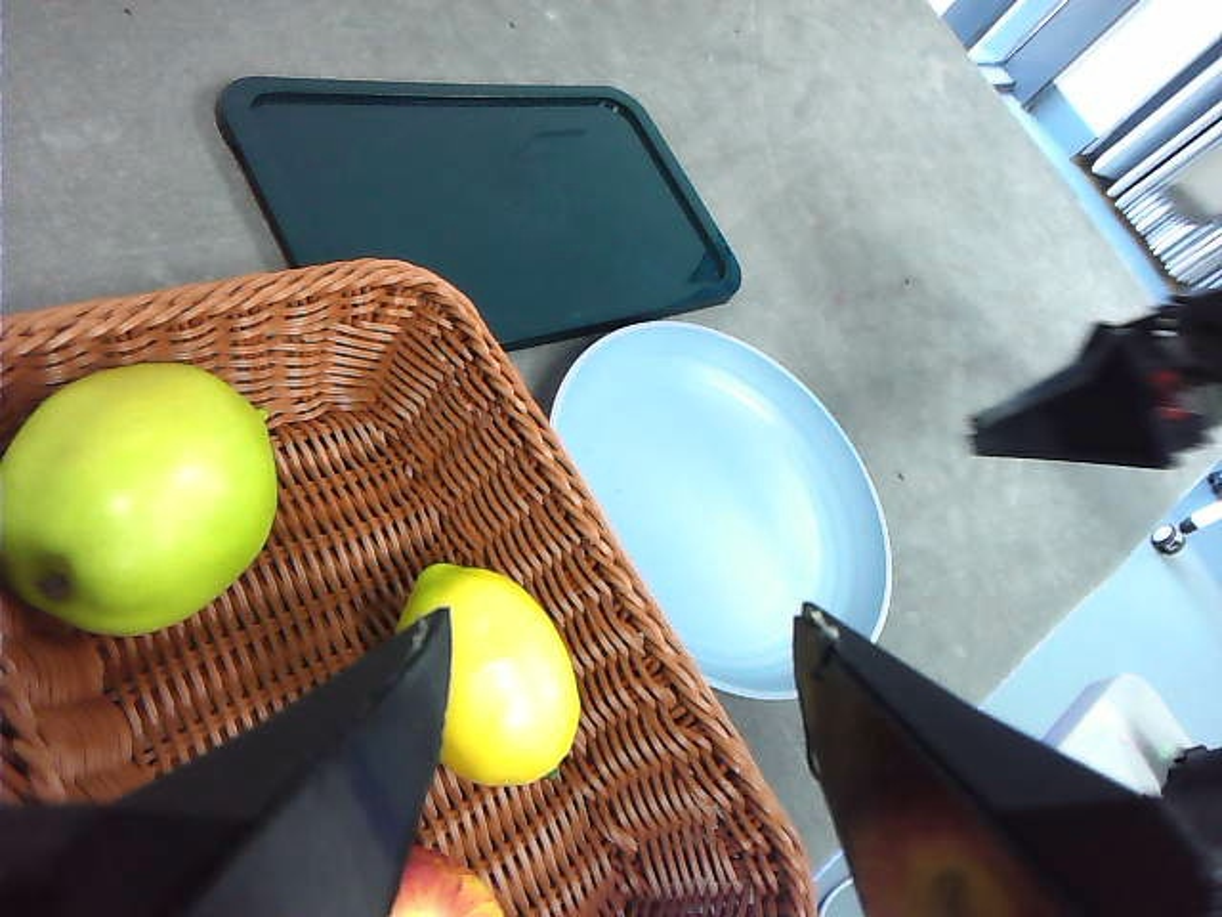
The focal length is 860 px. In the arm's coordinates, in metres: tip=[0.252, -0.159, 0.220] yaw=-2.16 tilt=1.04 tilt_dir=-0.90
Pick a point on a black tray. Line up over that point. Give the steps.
Black tray: at (478, 191)
Spot straight below the gripper: (332, 866)
Gap right in the picture ~ 0.012 m
Gap up in the picture ~ 0.331 m
Picture right, in the arm's axes = (cos(yaw), sin(yaw)) = (cos(-2.16), sin(-2.16)) = (-0.556, -0.831)
Picture up, in the arm's axes = (-sin(yaw), cos(yaw)) = (0.831, -0.556)
Move = gap right * picture right + gap up * picture up = 0.012 * (-0.556, -0.831) + 0.331 * (0.831, -0.556) = (0.268, -0.194) m
Target = tip + move = (0.252, -0.159) + (0.268, -0.194) = (0.520, -0.353) m
Length of the move = sqrt(0.268**2 + (-0.194)**2) = 0.331 m
Lined up already (within 0.02 m)? 0.331 >= 0.02, so no
